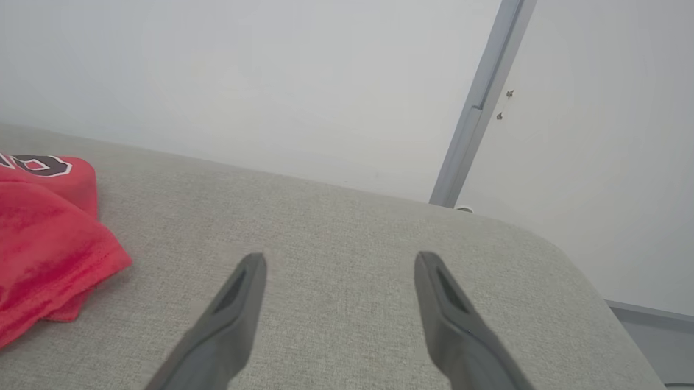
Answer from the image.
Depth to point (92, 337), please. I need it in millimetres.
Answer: I'd say 207 millimetres.
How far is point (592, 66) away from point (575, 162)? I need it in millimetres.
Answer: I'd say 177 millimetres.
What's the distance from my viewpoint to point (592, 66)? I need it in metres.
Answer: 0.613 metres or so.
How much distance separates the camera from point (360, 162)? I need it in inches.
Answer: Depth: 24.8 inches.
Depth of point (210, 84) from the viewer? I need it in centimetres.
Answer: 56.3 centimetres from the camera.
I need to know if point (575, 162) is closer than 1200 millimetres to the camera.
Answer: Yep
